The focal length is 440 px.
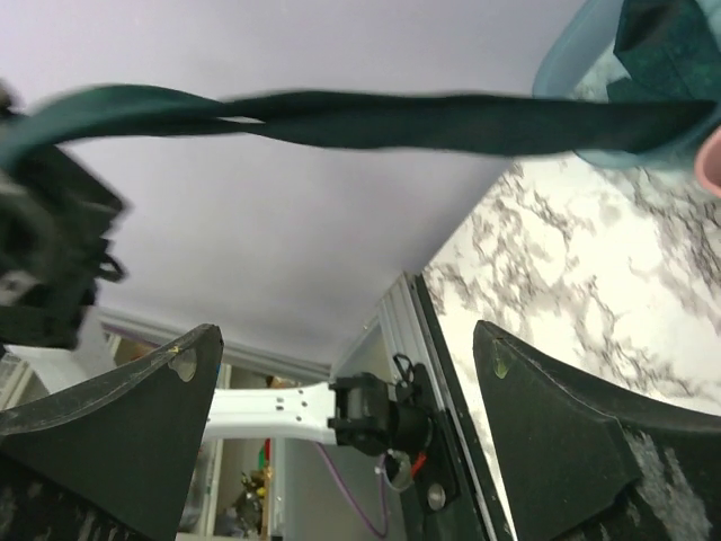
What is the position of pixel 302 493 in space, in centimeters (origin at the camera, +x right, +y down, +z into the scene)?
(-11.8, 42.7, 85.3)

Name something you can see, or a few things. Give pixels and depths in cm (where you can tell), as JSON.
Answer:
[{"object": "tie", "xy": [394, 118]}, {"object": "blue tub", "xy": [617, 159], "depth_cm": 38.8}]

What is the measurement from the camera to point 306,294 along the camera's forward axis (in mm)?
809

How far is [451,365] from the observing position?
2.010 feet

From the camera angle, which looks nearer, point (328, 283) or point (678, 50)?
point (678, 50)

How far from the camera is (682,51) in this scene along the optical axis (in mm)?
449

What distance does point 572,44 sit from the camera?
51.0 centimetres

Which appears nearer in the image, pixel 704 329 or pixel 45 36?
pixel 704 329

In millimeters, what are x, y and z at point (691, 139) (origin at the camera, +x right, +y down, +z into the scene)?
(268, -109, 358)

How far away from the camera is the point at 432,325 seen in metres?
0.681

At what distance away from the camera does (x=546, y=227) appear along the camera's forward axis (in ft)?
1.774

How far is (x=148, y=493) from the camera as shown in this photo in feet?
0.318

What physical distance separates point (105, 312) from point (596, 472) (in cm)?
83.7

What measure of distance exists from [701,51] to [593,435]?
532 millimetres

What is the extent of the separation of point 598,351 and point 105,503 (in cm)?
44.7

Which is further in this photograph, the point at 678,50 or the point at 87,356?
the point at 678,50

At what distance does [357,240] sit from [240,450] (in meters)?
1.921

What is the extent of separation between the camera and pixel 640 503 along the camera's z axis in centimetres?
6.1
